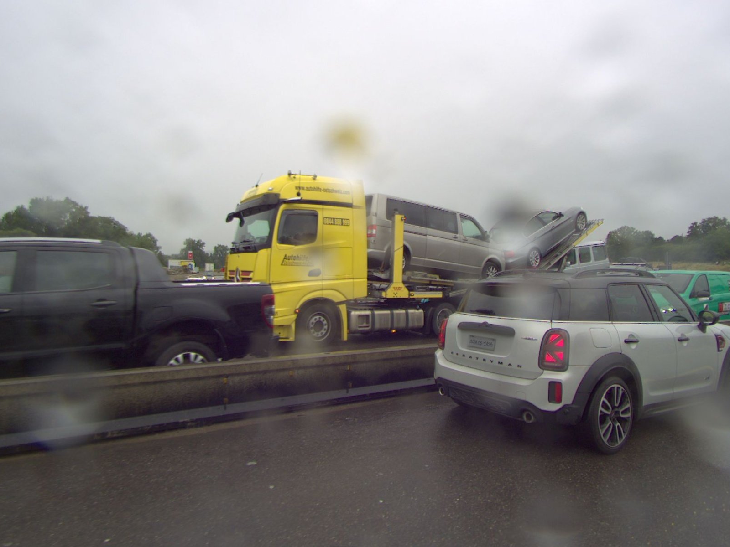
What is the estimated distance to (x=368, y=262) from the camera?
33.6ft

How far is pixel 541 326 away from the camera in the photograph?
12.2ft

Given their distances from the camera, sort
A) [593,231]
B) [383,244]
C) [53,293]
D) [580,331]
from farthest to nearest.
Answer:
[593,231] > [383,244] > [53,293] > [580,331]

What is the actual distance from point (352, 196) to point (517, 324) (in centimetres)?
680

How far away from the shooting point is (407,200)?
10.9m

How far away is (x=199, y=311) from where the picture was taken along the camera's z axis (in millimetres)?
5095

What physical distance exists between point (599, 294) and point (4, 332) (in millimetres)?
5473

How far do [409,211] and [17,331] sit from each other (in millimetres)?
8241

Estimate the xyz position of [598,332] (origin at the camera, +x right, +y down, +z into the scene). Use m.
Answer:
(2.04, 0.49, 4.00)

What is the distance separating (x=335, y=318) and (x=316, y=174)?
3.00 meters

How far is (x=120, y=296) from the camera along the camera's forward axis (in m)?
4.78

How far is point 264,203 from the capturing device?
1071 cm

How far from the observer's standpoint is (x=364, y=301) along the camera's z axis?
1074 centimetres

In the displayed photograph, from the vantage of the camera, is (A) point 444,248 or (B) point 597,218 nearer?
(A) point 444,248

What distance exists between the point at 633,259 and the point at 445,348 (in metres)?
18.5

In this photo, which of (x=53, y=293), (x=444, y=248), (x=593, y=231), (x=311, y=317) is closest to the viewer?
(x=53, y=293)

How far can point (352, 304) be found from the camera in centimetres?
1008

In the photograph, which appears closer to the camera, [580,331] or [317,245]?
[580,331]

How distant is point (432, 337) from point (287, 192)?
6.43m

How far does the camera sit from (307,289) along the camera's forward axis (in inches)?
371

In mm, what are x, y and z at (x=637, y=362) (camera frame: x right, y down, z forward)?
(2532, 797, 4296)

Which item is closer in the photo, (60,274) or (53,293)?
(53,293)

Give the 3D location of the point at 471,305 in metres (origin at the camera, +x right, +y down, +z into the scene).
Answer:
(0.91, 0.26, 3.89)
